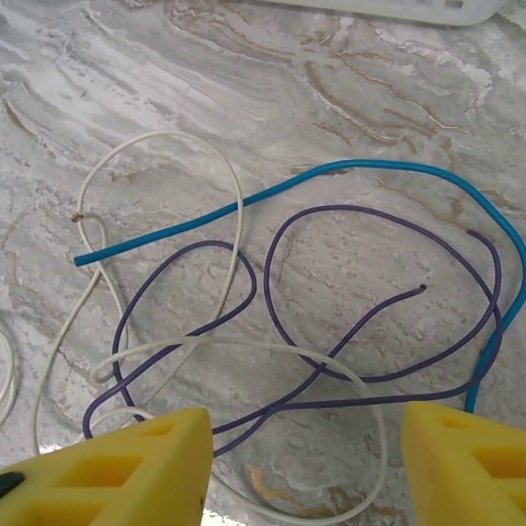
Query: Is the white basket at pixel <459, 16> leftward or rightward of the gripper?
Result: Right
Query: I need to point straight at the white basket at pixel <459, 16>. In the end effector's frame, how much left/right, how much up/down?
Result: 60 mm to the right, 88 mm up
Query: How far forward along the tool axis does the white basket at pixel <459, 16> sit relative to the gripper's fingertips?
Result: ~118 mm
